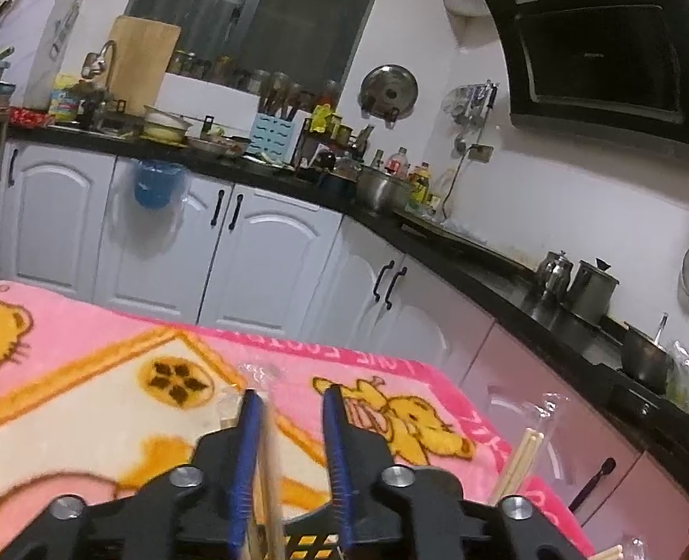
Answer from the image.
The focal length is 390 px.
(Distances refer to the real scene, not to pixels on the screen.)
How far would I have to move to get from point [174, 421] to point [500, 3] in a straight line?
1.61m
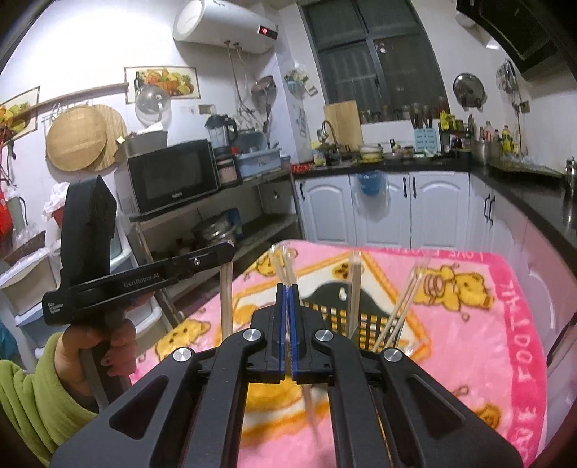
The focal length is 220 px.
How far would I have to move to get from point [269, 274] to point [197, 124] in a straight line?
1.26m
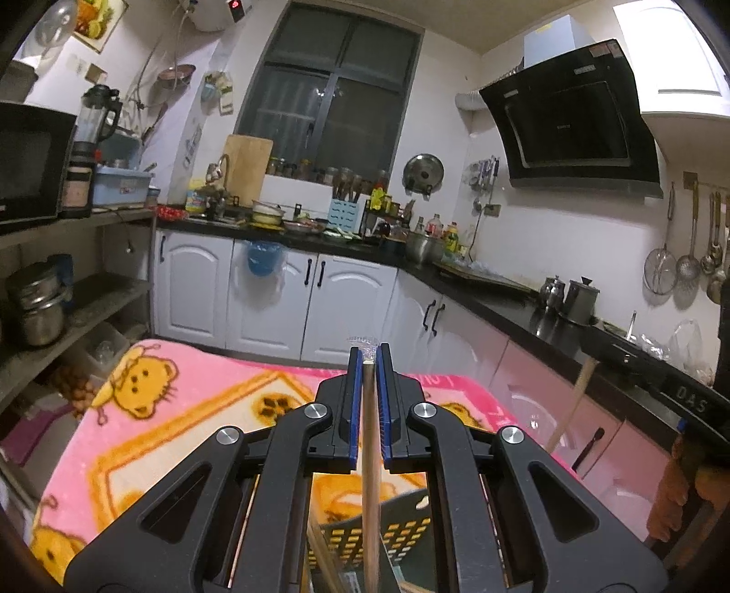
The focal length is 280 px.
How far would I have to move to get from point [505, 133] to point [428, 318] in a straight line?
1.06m
